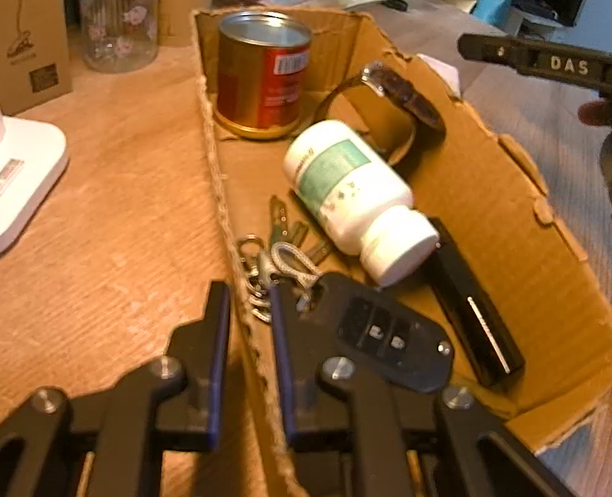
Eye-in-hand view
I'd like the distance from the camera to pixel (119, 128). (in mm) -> roughly 213 mm
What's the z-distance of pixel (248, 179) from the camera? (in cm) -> roughly 20.5 cm
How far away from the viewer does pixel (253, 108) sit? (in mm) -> roughly 207 mm
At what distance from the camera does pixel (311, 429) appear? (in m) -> roughly 0.070 m
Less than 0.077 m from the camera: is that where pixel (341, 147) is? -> no
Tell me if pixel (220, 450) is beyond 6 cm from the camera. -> yes
